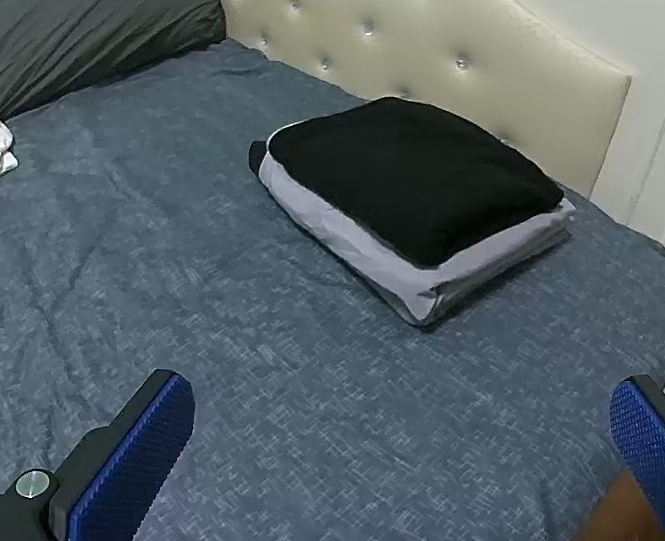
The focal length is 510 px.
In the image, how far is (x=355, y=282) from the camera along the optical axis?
57.7 centimetres

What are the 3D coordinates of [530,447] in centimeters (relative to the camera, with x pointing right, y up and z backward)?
(17.1, -16.3, -41.2)

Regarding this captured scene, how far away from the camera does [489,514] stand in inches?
14.55

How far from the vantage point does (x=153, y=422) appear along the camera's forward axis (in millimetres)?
100

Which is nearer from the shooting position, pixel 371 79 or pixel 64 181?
pixel 64 181

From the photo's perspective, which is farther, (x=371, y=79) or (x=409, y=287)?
(x=371, y=79)

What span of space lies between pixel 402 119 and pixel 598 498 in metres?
0.494

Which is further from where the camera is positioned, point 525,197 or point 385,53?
point 385,53

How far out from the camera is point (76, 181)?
735 mm

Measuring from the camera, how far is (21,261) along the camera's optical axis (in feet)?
1.947

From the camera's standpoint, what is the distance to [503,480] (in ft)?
1.283

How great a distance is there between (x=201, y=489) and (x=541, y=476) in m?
0.291

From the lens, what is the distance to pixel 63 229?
0.648 m

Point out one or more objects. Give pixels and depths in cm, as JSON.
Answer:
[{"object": "cream tufted headboard", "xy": [424, 14], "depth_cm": 72.0}, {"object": "grey rolled duvet", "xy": [68, 32], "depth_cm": 86.5}, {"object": "blue bed cover", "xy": [149, 322], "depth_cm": 54.4}]

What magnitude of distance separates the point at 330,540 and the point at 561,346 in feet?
1.014

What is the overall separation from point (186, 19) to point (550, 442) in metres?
1.065

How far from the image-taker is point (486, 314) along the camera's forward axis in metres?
0.537

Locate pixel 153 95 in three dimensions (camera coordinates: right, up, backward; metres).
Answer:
(-0.371, 0.341, -0.942)
